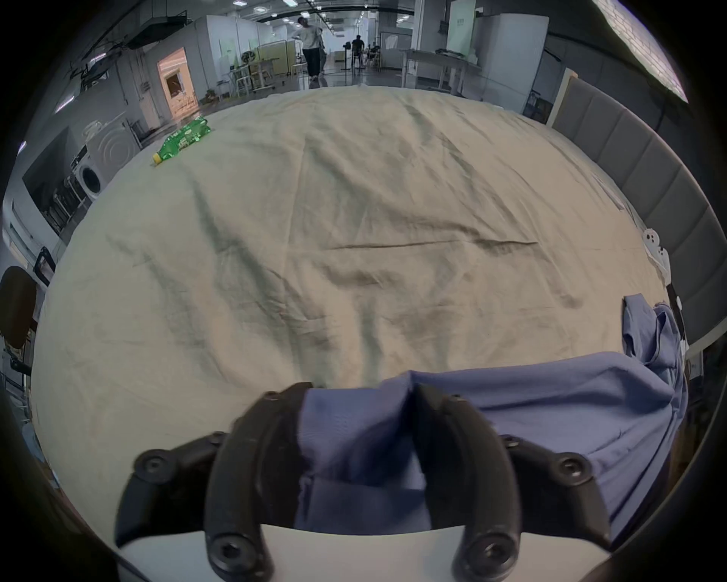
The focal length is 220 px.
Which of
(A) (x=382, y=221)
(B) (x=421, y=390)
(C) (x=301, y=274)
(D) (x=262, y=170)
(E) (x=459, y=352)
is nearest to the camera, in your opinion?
(B) (x=421, y=390)

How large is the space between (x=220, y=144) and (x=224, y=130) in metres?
0.118

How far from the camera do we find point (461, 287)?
139mm

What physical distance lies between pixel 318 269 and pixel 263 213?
0.084 metres

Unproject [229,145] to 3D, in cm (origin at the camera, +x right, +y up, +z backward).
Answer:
(-22.9, 24.9, -26.4)

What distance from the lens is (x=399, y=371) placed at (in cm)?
11.3

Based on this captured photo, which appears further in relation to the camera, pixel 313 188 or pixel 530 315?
pixel 313 188

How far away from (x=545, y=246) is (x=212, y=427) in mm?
312

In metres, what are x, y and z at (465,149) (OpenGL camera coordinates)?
(0.149, 0.210, -0.249)

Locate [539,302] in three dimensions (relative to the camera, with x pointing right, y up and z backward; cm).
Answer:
(14.1, -0.9, -13.6)

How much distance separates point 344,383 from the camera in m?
0.109

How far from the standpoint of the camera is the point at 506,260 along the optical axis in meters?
0.153

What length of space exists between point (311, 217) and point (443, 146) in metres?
0.228

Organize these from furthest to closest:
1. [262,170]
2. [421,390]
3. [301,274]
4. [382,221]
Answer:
1. [262,170]
2. [382,221]
3. [301,274]
4. [421,390]

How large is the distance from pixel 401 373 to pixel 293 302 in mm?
77

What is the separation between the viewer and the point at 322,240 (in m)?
0.154

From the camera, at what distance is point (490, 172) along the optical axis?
0.221 m

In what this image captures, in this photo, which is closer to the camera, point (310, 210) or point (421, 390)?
point (421, 390)

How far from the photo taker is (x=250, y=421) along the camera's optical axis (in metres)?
0.064

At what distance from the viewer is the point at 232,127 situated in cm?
32.8

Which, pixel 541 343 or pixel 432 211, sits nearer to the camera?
pixel 541 343

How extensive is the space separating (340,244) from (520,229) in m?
0.176

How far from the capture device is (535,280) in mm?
146
